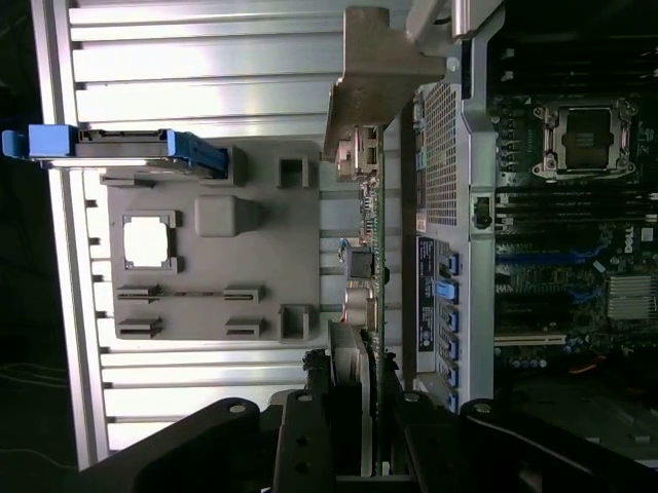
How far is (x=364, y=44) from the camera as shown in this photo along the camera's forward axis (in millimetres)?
98

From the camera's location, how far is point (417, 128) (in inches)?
15.17

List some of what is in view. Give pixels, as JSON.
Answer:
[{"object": "gpu", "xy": [379, 256]}]

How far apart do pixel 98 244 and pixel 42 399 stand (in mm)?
1289

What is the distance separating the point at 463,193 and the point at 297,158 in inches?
6.55

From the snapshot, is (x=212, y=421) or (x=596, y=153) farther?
(x=596, y=153)

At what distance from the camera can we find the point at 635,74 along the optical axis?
38.3cm

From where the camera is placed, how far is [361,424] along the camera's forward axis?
0.395 ft

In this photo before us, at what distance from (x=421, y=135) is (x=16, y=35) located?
148.4 centimetres

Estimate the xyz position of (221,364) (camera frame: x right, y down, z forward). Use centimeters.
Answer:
(-11.6, 12.3, 44.2)

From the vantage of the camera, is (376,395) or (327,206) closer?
(376,395)

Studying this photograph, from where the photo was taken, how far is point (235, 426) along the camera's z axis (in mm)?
96

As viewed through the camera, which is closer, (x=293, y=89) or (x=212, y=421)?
(x=212, y=421)

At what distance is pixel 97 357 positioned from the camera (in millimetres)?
443

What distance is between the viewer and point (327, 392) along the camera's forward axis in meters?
0.116

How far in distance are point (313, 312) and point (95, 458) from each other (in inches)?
11.99

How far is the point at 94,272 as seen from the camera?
0.432m

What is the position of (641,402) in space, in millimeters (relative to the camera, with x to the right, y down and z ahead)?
(275, 132, 351)
